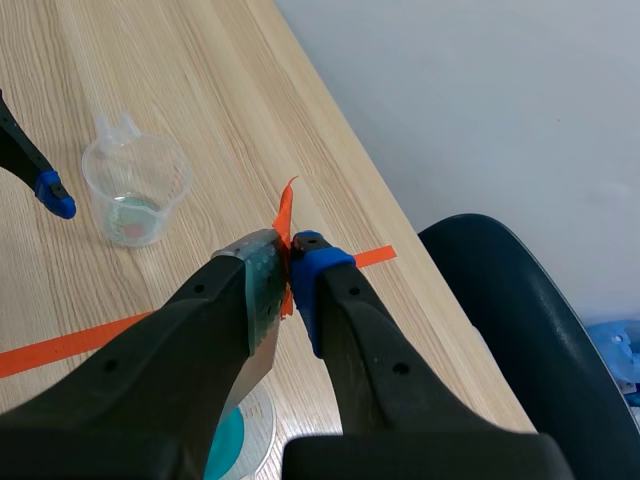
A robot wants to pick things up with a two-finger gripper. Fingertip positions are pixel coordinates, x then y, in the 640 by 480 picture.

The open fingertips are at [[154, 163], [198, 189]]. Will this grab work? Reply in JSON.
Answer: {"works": false, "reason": "finger_hits_object"}

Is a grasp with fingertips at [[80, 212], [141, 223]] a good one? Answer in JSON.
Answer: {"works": false, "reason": "finger_hits_object"}

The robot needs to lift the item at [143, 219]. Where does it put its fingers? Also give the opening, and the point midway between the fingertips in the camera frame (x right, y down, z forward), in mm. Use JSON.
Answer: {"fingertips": [[91, 237], [129, 201]], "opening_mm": 51, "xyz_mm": [-194, -17, 353]}

